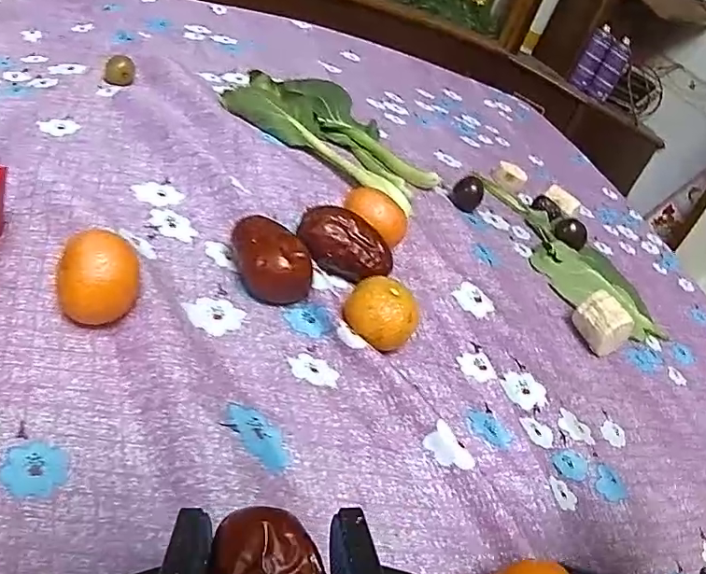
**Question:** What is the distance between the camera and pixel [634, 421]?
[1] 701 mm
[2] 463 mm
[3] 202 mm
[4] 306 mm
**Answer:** 4

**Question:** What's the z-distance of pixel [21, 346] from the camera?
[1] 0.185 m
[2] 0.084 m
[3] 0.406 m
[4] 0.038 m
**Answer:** 1

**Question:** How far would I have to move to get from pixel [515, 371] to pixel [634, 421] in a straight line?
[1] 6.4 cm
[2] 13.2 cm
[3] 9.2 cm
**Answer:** 3

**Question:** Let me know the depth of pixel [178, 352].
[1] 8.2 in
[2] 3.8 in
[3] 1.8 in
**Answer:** 1

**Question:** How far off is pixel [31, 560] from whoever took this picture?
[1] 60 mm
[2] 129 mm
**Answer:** 2

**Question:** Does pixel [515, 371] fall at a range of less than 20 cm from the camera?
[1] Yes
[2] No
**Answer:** 2

